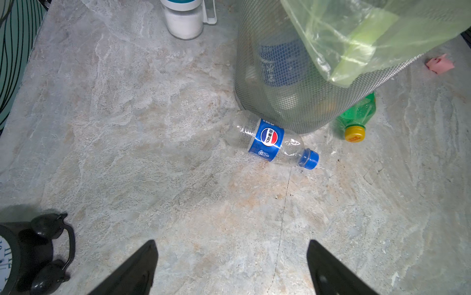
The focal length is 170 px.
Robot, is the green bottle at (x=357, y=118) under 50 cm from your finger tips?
Yes
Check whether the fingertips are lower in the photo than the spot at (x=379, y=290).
No.
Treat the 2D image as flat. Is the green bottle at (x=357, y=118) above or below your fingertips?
The green bottle at (x=357, y=118) appears above the fingertips in the 2D image.
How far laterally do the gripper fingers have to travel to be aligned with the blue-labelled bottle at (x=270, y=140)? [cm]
About 6.2 cm to the right, I think.
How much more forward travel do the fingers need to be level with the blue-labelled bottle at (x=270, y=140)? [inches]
Around 6.8 in forward.
